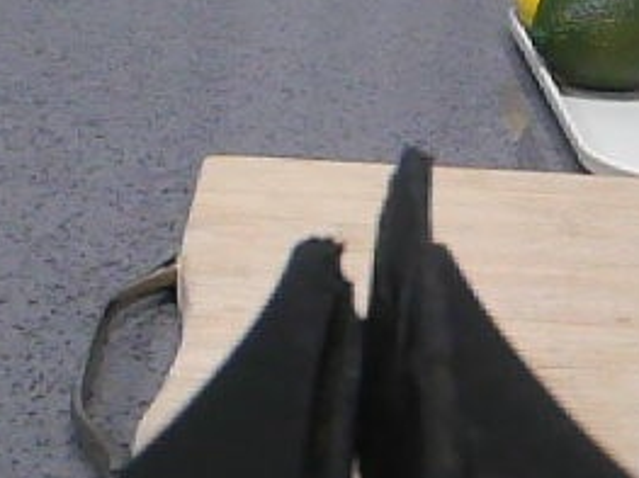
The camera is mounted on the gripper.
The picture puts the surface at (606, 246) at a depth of 37.3 centimeters.
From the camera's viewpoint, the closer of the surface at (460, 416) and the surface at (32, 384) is the surface at (460, 416).
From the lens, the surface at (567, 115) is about 49.3 centimeters away.
